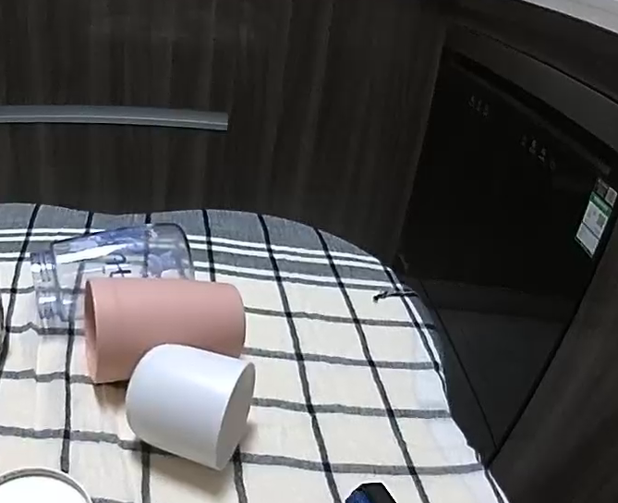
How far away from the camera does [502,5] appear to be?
2.708 ft

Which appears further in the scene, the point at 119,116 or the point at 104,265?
the point at 119,116

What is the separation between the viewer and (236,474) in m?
0.330

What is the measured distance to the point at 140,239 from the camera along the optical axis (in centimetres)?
41.7

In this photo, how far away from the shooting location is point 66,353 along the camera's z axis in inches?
15.29

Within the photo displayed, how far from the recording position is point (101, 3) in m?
0.957

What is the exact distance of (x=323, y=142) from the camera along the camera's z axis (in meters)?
1.173

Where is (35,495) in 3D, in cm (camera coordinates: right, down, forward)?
(-10.6, 9.6, 19.0)

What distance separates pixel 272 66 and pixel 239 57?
0.064m

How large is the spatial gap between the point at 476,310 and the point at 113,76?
2.588 ft

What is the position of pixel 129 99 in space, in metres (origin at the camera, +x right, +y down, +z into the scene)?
(-0.340, -0.311, 1.068)

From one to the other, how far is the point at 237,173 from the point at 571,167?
0.707 m

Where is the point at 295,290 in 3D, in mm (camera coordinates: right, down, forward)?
(-13, 36, 519)

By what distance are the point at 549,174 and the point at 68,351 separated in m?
0.631

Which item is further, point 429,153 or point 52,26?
point 429,153

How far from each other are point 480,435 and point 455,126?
0.534 meters

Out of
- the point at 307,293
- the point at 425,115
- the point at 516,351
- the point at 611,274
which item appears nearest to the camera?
the point at 307,293

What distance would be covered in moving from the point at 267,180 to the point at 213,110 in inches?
7.41

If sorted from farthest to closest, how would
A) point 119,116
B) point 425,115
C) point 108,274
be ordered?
point 425,115, point 119,116, point 108,274

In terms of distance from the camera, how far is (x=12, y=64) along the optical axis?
3.214ft

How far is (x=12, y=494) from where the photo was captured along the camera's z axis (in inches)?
7.36

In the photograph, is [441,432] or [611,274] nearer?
[441,432]

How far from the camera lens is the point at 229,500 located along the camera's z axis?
12.28 inches
